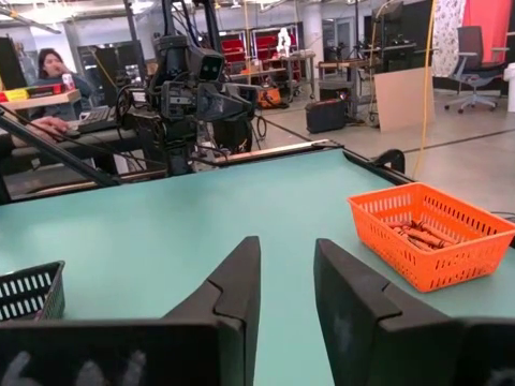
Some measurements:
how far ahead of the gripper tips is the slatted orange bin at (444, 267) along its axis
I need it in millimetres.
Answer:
about 197 mm
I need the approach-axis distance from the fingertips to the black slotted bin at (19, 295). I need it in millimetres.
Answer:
about 219 mm
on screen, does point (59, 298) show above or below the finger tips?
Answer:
below
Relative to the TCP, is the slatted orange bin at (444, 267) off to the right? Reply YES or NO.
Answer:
YES
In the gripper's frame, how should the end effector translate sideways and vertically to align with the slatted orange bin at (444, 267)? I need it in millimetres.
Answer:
right 174 mm; down 127 mm
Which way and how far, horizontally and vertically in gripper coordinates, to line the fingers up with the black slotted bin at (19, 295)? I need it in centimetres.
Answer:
left 26.9 cm; down 17.8 cm
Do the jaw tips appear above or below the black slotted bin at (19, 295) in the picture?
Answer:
above
